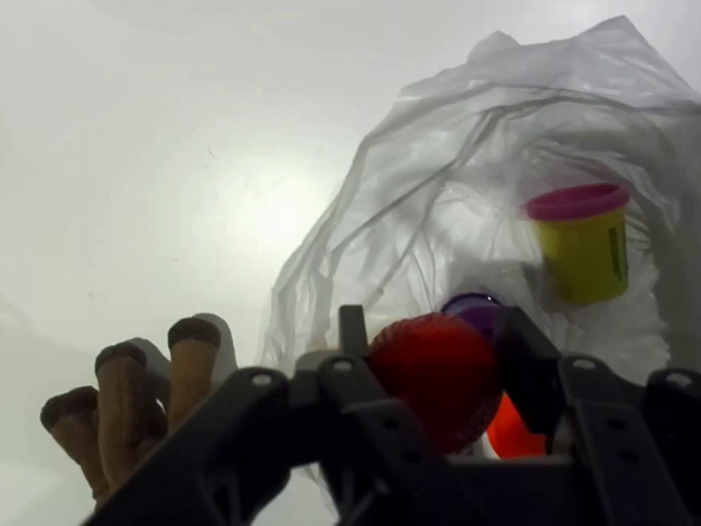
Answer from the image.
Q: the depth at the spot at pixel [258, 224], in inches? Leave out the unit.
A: 13.4
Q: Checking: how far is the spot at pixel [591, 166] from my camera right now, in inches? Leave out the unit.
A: 12.0
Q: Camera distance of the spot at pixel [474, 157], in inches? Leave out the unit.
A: 12.2
